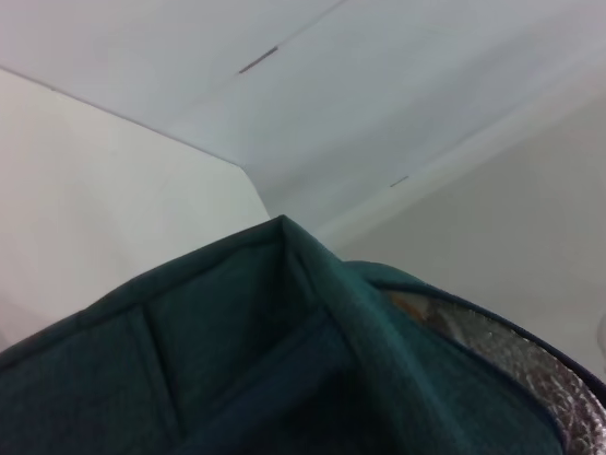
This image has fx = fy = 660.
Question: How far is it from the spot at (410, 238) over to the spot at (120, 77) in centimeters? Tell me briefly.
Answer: They're about 108.1 cm apart.

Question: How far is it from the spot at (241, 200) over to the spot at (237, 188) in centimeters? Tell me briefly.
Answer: They're about 1.6 cm apart.

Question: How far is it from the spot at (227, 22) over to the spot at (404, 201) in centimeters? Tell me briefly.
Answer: They're about 97.6 cm apart.

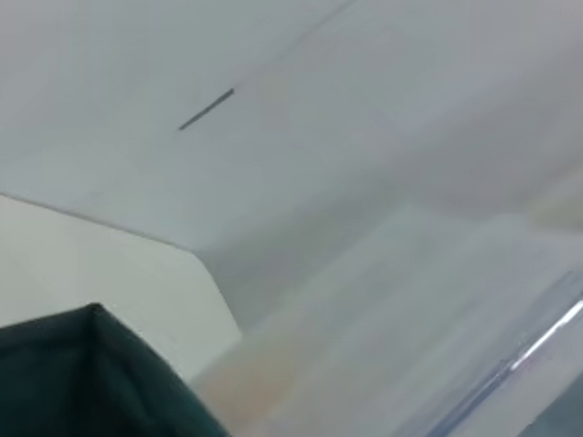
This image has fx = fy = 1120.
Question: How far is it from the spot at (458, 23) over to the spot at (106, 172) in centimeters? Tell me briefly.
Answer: They're about 25.9 cm apart.

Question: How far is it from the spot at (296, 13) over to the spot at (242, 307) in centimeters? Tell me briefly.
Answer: They're about 53.9 cm apart.

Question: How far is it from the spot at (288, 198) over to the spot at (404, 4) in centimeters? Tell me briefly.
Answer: They're about 25.3 cm apart.

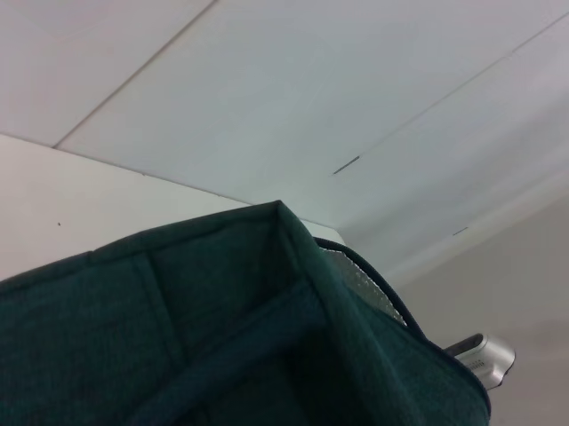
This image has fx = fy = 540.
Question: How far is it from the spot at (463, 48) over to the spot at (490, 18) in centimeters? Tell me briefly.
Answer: They're about 4.0 cm apart.

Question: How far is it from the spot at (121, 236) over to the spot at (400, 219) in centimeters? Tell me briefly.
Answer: They're about 70.3 cm apart.

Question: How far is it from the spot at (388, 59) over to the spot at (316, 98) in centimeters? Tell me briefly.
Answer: They're about 7.9 cm apart.

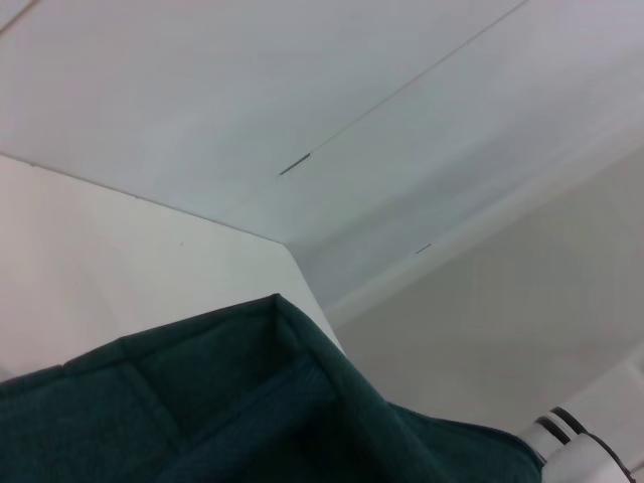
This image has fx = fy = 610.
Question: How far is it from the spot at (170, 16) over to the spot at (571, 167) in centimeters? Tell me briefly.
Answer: They're about 110.6 cm apart.

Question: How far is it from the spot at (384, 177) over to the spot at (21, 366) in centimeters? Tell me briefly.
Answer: They're about 59.5 cm apart.

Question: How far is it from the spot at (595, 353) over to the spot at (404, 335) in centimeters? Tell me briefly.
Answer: They're about 45.7 cm apart.

